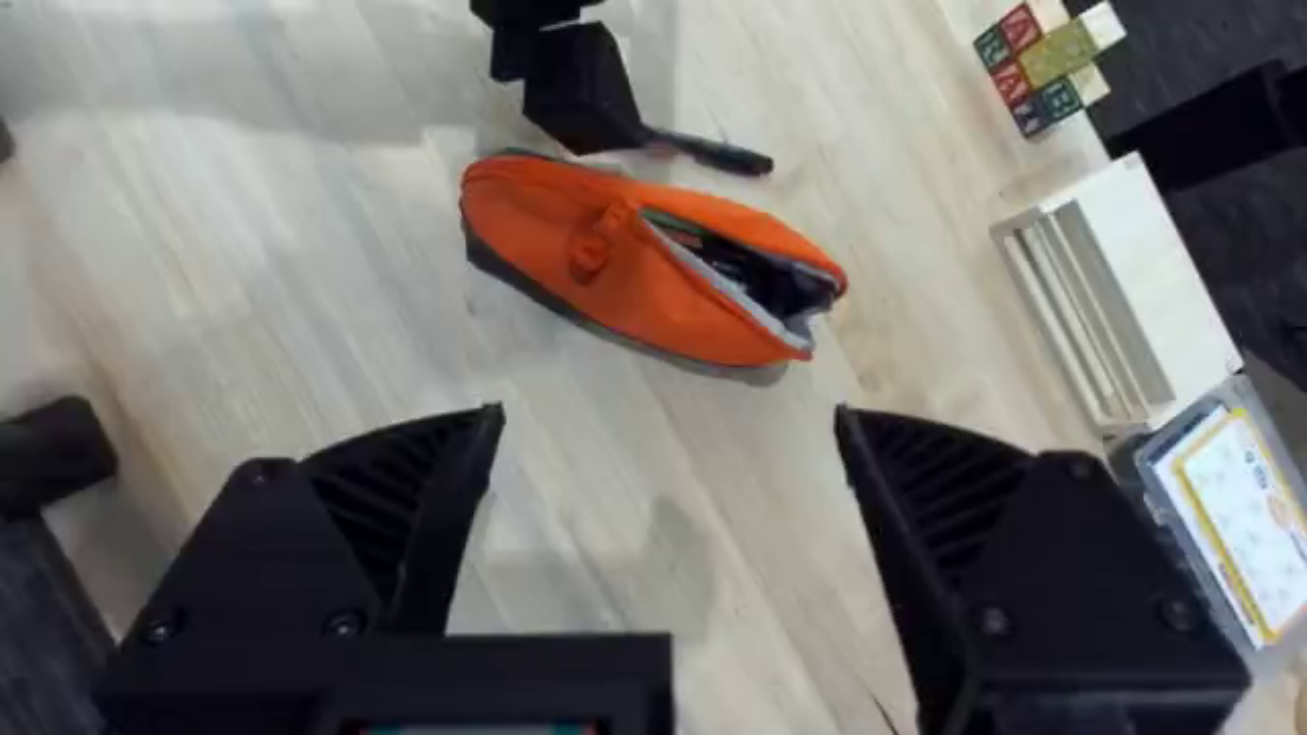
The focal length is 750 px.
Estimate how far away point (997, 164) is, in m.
0.591
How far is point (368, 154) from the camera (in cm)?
44.8
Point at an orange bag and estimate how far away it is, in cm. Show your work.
Location: (656, 262)
Edge pixels: (463, 209), (820, 311)
Apparent span = sqrt((820 - 463)**2 + (311 - 209)**2) = 371 px
True span ~ 21.7 cm
Distance from the camera = focal length * true span / apparent span = 750 * 21.7 / 371 = 43.9 cm
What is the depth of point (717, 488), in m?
0.485
